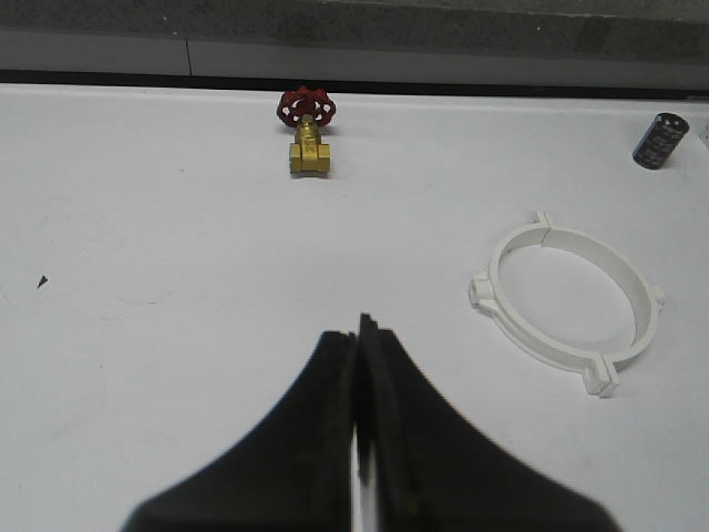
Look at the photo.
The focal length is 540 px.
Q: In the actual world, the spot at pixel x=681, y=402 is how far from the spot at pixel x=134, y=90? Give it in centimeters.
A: about 51.8 centimeters
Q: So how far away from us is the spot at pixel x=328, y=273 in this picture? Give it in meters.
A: about 0.404 meters
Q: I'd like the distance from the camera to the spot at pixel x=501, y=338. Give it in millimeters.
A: about 382 millimeters
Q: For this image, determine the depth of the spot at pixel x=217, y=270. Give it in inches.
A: about 15.6 inches
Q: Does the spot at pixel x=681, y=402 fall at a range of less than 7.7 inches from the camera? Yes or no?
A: no
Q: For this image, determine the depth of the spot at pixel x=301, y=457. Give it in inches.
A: about 2.7 inches
